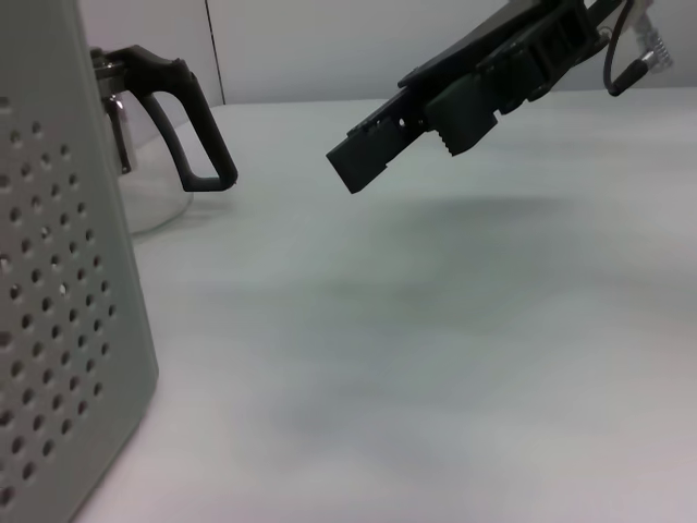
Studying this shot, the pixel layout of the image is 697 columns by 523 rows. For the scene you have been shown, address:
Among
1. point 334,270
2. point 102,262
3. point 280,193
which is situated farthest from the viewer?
point 280,193

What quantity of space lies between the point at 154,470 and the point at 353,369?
9.3 cm

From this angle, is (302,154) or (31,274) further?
(302,154)

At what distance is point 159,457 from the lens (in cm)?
26.1

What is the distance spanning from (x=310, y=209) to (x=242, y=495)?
264mm

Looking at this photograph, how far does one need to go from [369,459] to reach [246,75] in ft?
2.145

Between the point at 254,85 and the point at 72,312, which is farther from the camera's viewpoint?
the point at 254,85

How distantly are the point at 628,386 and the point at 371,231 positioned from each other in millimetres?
199

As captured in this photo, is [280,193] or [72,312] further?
[280,193]

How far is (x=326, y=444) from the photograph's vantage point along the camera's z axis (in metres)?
0.258

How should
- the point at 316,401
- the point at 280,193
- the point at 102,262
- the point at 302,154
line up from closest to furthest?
the point at 102,262
the point at 316,401
the point at 280,193
the point at 302,154

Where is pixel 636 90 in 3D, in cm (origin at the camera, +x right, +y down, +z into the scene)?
(29.2, -17.4, 66.5)

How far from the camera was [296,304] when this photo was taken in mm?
356

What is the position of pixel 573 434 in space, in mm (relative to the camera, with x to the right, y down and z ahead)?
(86, 63, 249)

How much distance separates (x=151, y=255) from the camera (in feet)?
1.417

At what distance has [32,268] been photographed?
8.03 inches

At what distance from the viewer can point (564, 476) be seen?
0.762 feet

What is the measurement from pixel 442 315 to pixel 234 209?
0.214 m

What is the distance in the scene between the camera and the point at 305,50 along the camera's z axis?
784 mm

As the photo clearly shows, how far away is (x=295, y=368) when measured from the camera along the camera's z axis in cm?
30.3

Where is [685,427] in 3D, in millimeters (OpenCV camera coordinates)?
(127, 60, 247)

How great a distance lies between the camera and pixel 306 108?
0.744m

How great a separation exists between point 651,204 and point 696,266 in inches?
3.31
